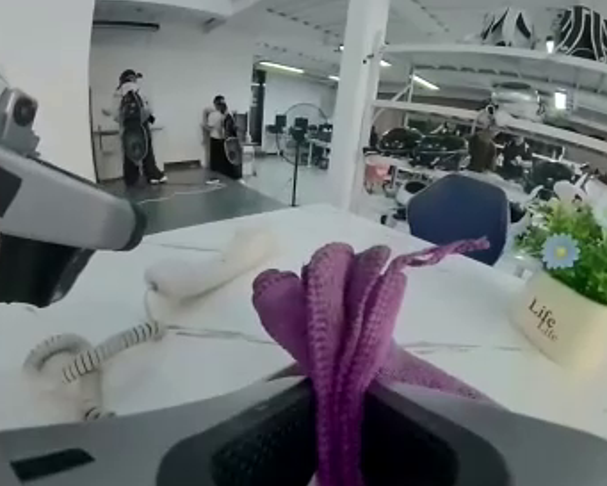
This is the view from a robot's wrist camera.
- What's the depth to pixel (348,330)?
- 9.4 centimeters.
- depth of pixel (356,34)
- 172.0 centimeters.
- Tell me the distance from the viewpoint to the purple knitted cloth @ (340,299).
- 10.0 centimeters.
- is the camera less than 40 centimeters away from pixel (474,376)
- Yes.
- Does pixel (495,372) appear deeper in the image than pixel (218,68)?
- No.
